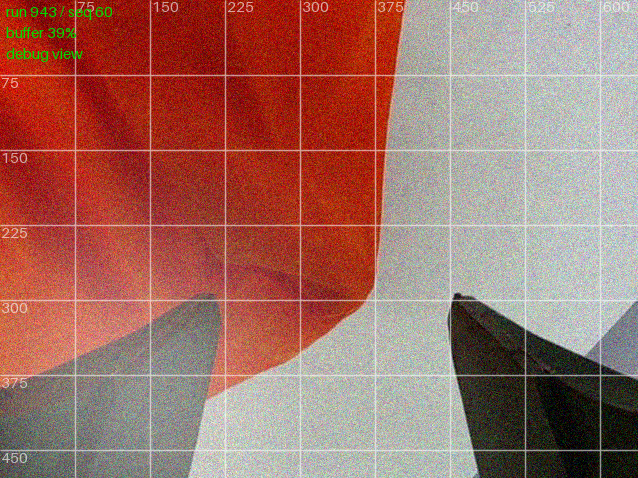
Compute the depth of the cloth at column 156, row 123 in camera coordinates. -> Roughly 15.7 cm from the viewpoint.
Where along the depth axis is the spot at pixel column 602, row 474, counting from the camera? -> Approximately 6.2 cm.
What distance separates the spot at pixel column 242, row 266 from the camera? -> 19.7 cm.
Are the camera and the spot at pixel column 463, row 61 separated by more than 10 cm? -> Yes
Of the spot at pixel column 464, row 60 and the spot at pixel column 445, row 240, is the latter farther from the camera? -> Yes
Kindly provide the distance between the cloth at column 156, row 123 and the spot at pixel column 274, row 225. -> Approximately 5.2 cm.
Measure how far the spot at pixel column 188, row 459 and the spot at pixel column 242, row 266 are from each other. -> I'd say 8.6 cm.
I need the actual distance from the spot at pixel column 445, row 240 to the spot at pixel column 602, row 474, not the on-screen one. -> Approximately 20.1 cm.
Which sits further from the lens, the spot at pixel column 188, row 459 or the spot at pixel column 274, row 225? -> I'd go with the spot at pixel column 274, row 225.
